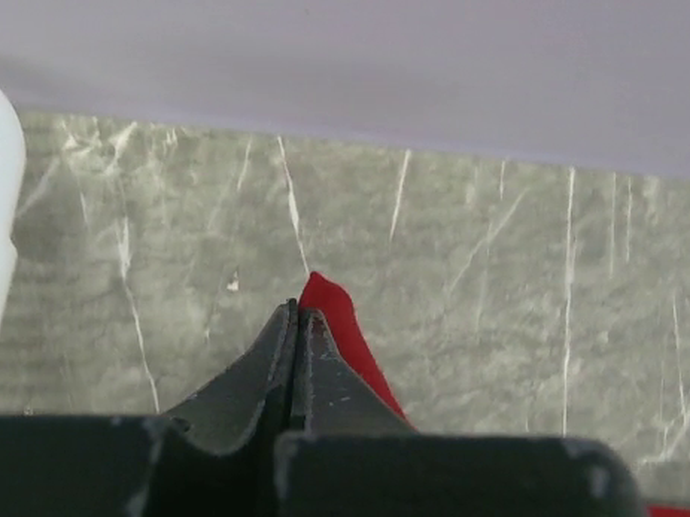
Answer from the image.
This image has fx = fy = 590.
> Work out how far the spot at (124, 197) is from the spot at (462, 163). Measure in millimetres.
230 mm.
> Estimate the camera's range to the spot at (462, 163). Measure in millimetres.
415 mm.
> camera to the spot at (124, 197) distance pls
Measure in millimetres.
308 mm.
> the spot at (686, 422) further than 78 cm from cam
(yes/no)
No.
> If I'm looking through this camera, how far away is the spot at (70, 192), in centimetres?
29.7 cm.
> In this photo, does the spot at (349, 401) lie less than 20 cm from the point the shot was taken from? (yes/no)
Yes.
